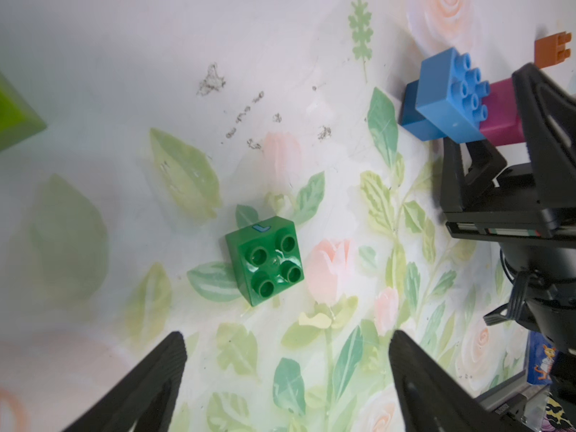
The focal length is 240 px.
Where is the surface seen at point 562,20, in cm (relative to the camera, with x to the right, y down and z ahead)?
(38.8, -25.8, 33.0)

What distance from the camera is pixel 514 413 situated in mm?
366

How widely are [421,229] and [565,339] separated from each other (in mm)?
132

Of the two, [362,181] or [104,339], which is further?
[362,181]

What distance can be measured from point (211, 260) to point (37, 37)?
103 millimetres

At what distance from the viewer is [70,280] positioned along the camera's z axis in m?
0.098

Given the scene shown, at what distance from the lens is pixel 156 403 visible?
7.8cm

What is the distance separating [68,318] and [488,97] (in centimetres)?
26.4

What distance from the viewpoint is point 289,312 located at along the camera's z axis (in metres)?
0.156

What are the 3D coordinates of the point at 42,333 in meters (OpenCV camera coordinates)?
(-0.096, 0.043, 0.096)

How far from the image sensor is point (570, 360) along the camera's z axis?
0.668ft

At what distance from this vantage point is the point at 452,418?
68 mm

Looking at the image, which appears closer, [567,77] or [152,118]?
[152,118]

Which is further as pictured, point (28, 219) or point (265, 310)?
point (265, 310)

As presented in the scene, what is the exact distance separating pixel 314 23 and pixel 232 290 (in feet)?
0.492

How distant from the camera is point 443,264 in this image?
24.5 cm

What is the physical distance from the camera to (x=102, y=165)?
0.098 metres

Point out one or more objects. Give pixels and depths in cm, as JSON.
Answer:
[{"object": "green four-stud brick", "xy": [264, 260], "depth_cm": 11.6}, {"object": "light-blue studded brick", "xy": [449, 100], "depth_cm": 14.4}]
